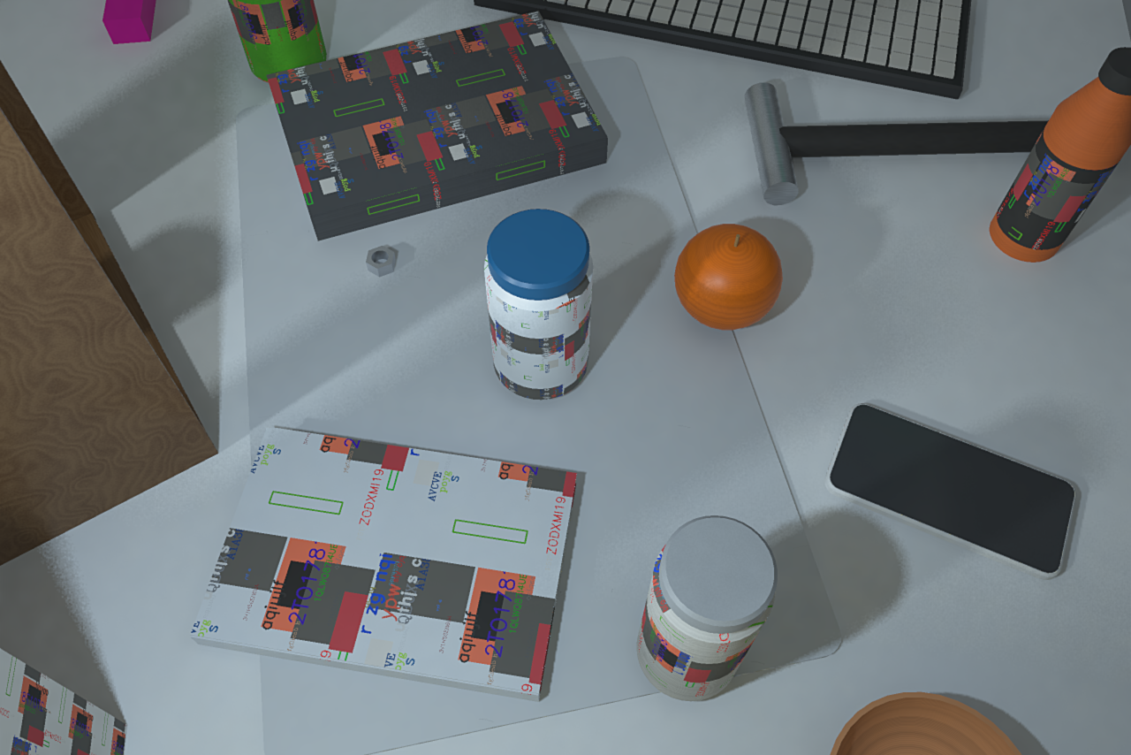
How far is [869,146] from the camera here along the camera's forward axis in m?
0.779

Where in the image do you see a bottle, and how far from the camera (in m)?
(1067,164), 0.660 m

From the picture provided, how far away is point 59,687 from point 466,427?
28.1cm

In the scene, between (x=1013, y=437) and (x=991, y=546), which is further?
(x=1013, y=437)

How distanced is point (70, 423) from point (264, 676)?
7.16 inches

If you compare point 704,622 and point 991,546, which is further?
point 991,546

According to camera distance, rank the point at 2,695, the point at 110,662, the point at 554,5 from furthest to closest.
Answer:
the point at 554,5 → the point at 110,662 → the point at 2,695

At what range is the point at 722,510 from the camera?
629mm

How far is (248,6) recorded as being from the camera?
762mm

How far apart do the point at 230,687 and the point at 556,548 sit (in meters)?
0.206

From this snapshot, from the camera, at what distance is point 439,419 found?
0.662 m

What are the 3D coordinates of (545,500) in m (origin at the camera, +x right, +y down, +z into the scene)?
(-0.012, 0.077, 0.614)

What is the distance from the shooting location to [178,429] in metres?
0.607

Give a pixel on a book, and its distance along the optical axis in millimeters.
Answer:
[392,563], 591 millimeters

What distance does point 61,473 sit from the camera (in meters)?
0.576

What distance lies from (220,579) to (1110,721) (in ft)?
1.729

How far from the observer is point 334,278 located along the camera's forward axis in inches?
28.50

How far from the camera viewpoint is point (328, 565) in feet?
1.935

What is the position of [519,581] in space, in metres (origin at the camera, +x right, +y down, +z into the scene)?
(-0.028, 0.122, 0.586)
